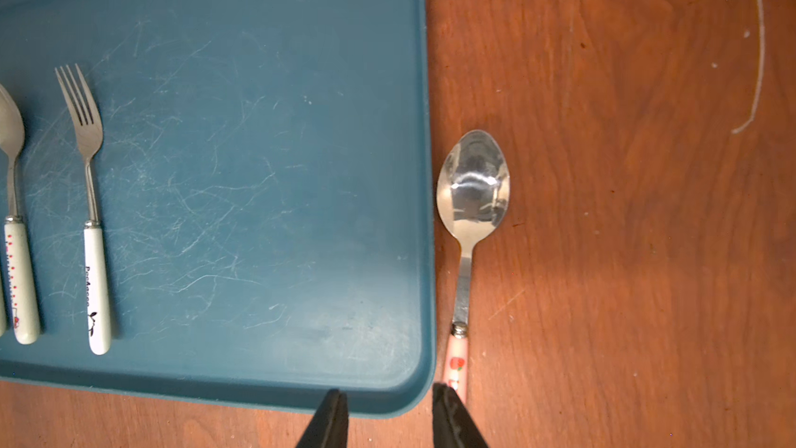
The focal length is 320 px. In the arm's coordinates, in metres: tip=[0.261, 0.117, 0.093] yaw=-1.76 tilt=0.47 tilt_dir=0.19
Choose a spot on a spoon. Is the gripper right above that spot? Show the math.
Spoon: at (472, 186)
Spot straight below the gripper: (422, 326)
Gap right in the picture ≈ 0.025 m
Gap up in the picture ≈ 0.068 m
Picture right, in the arm's axes = (cos(yaw), sin(yaw)) = (cos(-1.76), sin(-1.76)) = (-0.188, -0.982)
Picture up, in the arm's axes = (-sin(yaw), cos(yaw)) = (0.982, -0.188)
Move = gap right · picture right + gap up · picture up = 0.025 · (-0.188, -0.982) + 0.068 · (0.982, -0.188) = (0.062, -0.037) m
Target = tip + move = (0.261, 0.117) + (0.062, -0.037) = (0.323, 0.080) m
Distance to move = √(0.062² + (-0.037)²) = 0.072 m
Lined up (within 0.02 m)? 0.072 ≥ 0.02, so no
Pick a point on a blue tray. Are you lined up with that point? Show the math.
Blue tray: at (252, 60)
Spot straight below the gripper: (422, 326)
Gap right in the picture ≈ -0.102 m
Gap up in the picture ≈ 0.140 m
Picture right, in the arm's axes = (cos(yaw), sin(yaw)) = (cos(-1.76), sin(-1.76)) = (-0.188, -0.982)
Picture up, in the arm's axes = (-sin(yaw), cos(yaw)) = (0.982, -0.188)
Move = gap right · picture right + gap up · picture up = -0.102 · (-0.188, -0.982) + 0.140 · (0.982, -0.188) = (0.157, 0.074) m
Target = tip + move = (0.261, 0.117) + (0.157, 0.074) = (0.418, 0.191) m
Distance to move = √(0.157² + 0.074²) = 0.174 m
Lined up (within 0.02 m)? 0.174 ≥ 0.02, so no
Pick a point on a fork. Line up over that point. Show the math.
Fork: at (79, 99)
Spot straight below the gripper: (422, 326)
Gap right in the picture ≈ -0.232 m
Gap up in the picture ≈ 0.128 m
Picture right, in the arm's axes = (cos(yaw), sin(yaw)) = (cos(-1.76), sin(-1.76)) = (-0.188, -0.982)
Picture up, in the arm's axes = (-sin(yaw), cos(yaw)) = (0.982, -0.188)
Move = gap right · picture right + gap up · picture up = -0.232 · (-0.188, -0.982) + 0.128 · (0.982, -0.188) = (0.169, 0.204) m
Target = tip + move = (0.261, 0.117) + (0.169, 0.204) = (0.430, 0.321) m
Distance to move = √(0.169² + 0.204²) = 0.265 m
Lined up before the move (within 0.02 m)? 0.265 ≥ 0.02, so no
